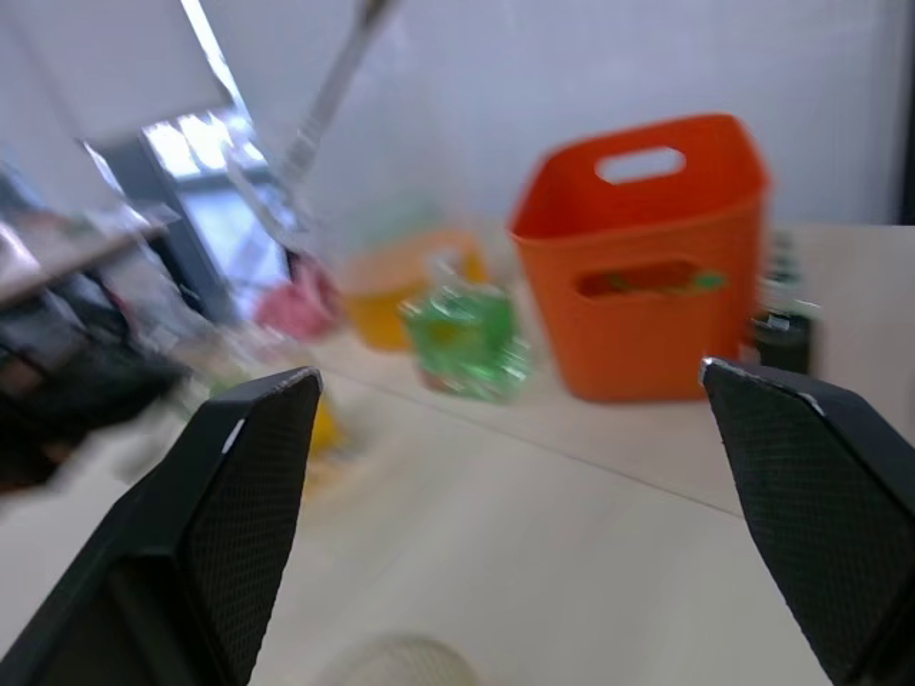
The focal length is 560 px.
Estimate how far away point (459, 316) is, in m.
0.467
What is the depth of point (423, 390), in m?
0.532
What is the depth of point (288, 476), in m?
0.082
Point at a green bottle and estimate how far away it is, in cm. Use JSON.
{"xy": [472, 350], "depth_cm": 47.7}
